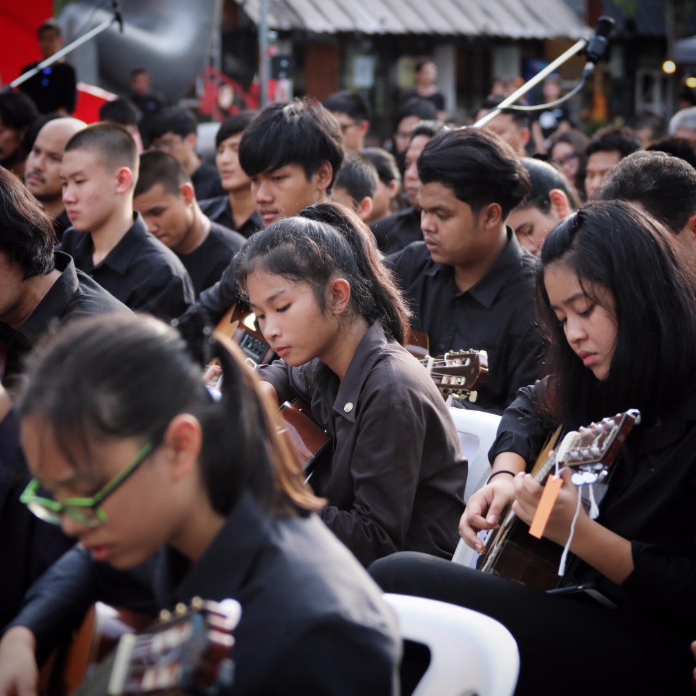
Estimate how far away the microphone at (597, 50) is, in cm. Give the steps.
Edges: (613, 18), (584, 77)
Actual size parallel to the image plane ~ 38.7 cm
Size in pixels = sqrt((613 - 584)**2 + (77 - 18)**2) = 66 px
Focal length ~ 960 px
Distance = focal length * actual size / size in pixels = 960 * 38.7 / 66 = 562.9 cm
